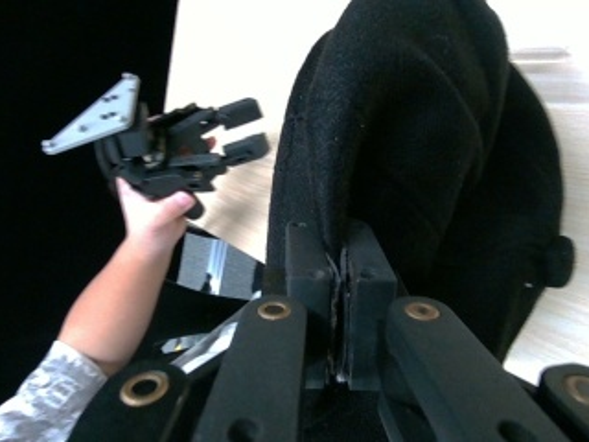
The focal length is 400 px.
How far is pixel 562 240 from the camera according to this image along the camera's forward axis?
0.23m

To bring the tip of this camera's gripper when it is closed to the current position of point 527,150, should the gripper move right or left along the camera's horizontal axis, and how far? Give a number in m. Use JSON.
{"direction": "right", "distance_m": 0.125}

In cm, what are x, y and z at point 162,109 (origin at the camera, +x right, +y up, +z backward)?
(-43.4, 36.7, -130.7)

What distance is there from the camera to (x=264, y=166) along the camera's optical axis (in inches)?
17.51

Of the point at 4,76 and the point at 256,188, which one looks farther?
the point at 4,76

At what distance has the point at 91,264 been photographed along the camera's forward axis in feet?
4.36

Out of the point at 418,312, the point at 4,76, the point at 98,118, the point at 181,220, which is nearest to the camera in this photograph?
the point at 418,312

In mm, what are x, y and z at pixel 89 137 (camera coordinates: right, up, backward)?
(-167, 68, -322)

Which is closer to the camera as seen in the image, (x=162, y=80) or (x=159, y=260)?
(x=159, y=260)

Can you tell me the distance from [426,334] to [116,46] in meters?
1.33

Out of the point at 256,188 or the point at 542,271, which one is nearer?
the point at 542,271

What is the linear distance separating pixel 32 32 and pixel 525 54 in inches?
46.85

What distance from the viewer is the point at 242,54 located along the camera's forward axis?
0.47 metres

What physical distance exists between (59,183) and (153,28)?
55.0 centimetres

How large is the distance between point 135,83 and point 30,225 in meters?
1.06

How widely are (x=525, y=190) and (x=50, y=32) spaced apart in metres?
1.23

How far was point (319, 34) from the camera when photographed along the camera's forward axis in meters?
0.38

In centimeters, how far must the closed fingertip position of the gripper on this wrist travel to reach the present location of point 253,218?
35.3

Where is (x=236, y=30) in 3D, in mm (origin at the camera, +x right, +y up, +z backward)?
(-70, 230, -480)

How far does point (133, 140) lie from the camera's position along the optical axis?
1.089 ft

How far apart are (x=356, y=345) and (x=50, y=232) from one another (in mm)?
1361

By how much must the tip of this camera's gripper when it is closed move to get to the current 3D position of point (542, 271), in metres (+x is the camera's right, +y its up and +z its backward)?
(0.137, -0.021, -0.122)

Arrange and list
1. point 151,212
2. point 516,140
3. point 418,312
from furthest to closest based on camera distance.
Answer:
point 151,212 → point 516,140 → point 418,312

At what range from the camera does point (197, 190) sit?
353 mm

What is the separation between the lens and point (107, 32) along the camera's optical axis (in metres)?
1.13

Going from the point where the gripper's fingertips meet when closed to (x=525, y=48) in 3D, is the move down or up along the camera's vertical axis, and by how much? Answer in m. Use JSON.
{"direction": "up", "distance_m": 0.119}

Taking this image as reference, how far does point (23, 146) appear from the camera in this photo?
3.570 feet
